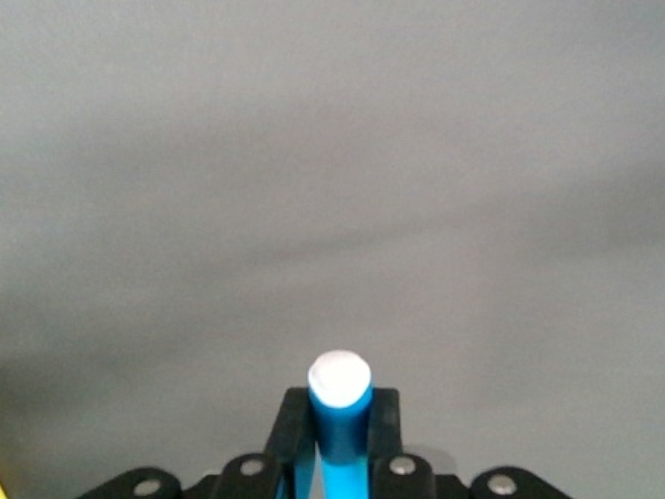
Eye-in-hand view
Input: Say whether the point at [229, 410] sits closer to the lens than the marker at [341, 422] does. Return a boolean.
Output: False
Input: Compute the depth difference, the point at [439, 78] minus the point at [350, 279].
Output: -2.0 inches
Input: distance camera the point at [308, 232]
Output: 11.8 inches
